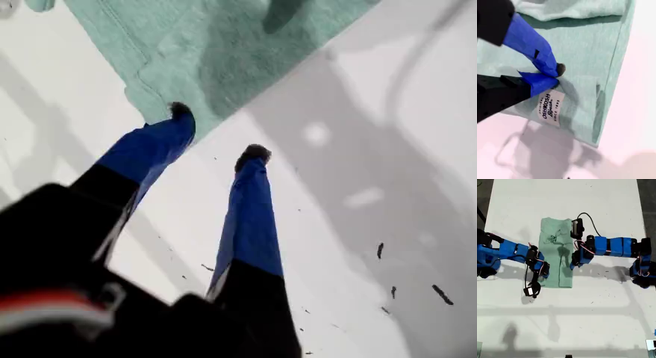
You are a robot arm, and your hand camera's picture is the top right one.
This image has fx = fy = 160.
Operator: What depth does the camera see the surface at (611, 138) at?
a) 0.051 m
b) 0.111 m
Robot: b) 0.111 m
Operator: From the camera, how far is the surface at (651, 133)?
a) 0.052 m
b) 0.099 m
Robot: b) 0.099 m
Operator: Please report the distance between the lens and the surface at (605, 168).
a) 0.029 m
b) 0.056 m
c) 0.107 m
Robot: c) 0.107 m
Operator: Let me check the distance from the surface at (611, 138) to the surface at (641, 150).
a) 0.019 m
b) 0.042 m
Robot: a) 0.019 m
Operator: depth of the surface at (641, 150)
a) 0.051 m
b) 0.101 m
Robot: b) 0.101 m
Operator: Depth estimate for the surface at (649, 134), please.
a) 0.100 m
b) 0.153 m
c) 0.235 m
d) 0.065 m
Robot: a) 0.100 m
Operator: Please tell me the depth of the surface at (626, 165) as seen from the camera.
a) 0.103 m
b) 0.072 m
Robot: a) 0.103 m
